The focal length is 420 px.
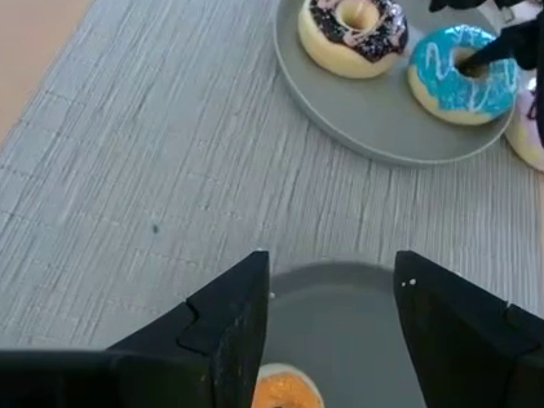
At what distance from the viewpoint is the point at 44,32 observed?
29.9 cm

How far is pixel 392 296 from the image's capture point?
0.260 meters

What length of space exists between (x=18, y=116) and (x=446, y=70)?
0.294 m

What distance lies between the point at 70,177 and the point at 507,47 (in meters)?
0.291

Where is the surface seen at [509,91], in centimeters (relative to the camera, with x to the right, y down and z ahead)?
(17.8, -8.5, 30.1)

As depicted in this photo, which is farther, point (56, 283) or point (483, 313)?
point (56, 283)

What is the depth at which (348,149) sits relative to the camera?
0.303m

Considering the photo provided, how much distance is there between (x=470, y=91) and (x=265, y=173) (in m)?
0.164

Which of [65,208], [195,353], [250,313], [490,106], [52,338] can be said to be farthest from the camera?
[490,106]

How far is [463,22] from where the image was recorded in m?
0.356

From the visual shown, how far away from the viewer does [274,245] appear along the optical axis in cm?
26.6

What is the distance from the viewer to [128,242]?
25.2cm

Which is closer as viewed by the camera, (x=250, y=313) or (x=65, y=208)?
(x=250, y=313)

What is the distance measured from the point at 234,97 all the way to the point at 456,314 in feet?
0.841

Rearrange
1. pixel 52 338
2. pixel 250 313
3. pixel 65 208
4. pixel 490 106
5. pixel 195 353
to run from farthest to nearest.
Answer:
pixel 490 106 → pixel 65 208 → pixel 52 338 → pixel 250 313 → pixel 195 353

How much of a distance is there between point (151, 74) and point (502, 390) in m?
0.292

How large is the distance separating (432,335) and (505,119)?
282 millimetres

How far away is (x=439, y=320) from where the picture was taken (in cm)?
8.5

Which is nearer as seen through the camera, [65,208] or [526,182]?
[65,208]

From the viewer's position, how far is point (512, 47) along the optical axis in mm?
260

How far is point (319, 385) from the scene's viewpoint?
23.5 centimetres

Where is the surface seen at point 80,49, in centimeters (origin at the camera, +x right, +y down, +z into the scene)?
(-13.4, -10.8, 29.8)

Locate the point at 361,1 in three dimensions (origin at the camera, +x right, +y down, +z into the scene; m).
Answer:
(0.070, -0.159, 0.321)
